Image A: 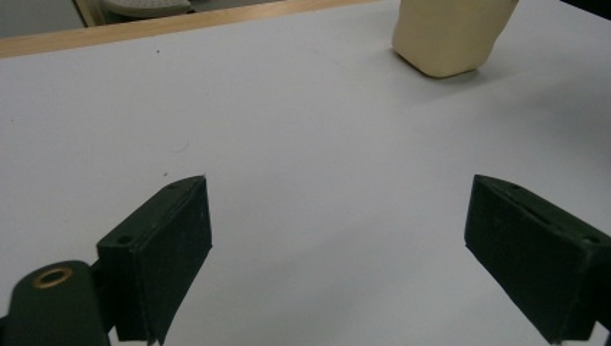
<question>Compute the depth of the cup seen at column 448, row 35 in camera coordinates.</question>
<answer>Somewhere near 27.2 centimeters.</answer>
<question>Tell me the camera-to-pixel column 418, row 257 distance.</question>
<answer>It's 18.2 centimeters away.</answer>
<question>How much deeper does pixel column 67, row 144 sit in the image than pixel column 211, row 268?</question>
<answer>5.6 centimeters behind.</answer>
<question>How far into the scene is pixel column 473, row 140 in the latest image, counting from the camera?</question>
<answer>Maybe 25.4 centimeters.</answer>
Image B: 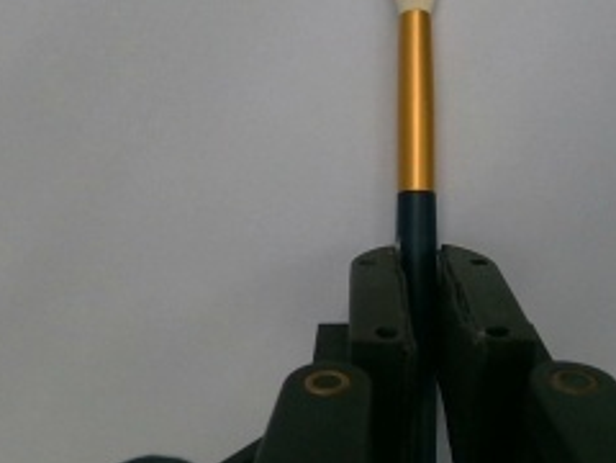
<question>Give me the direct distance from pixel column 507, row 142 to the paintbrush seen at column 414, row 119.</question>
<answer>Around 2.0 centimeters, point to point.</answer>
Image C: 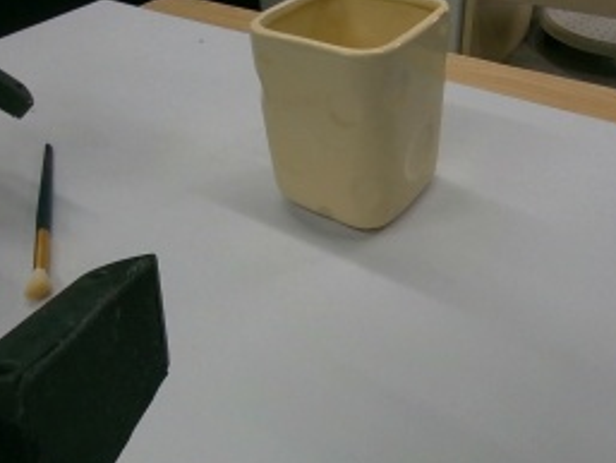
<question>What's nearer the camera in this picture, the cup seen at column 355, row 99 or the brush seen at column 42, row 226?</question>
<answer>The cup is the nearer one.</answer>
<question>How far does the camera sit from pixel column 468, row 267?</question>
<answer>Pixel column 468, row 267 sits about 27.0 centimeters away.</answer>
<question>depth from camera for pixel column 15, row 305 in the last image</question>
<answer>That's 28.2 centimeters.</answer>
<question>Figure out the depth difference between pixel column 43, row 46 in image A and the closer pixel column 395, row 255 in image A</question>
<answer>Estimated 16.8 centimeters.</answer>
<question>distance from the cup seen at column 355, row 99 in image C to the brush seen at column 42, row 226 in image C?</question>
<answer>Around 20.7 centimeters.</answer>
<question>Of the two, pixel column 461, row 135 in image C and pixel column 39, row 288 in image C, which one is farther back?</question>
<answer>It would be pixel column 461, row 135 in image C.</answer>
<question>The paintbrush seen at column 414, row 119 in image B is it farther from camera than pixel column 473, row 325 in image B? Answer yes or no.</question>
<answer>yes</answer>
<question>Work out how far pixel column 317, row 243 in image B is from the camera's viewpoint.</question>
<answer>Looks like 11.3 centimeters.</answer>
